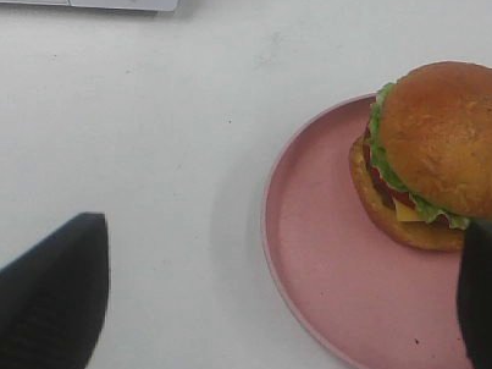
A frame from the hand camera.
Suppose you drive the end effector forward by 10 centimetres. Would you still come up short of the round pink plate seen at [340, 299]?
Yep
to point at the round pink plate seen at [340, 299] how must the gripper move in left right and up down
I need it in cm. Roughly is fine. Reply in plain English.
For a straight-on approach to the round pink plate seen at [340, 299], shift the end effector 3 centimetres right and 16 centimetres down.
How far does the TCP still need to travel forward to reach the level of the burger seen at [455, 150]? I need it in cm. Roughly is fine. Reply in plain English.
The burger seen at [455, 150] lies ahead of the gripper tips, along the gripper axis, by 18 centimetres.
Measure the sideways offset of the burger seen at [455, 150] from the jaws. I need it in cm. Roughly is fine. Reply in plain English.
The lateral move that lines the hand up with the burger seen at [455, 150] is 9 centimetres right.
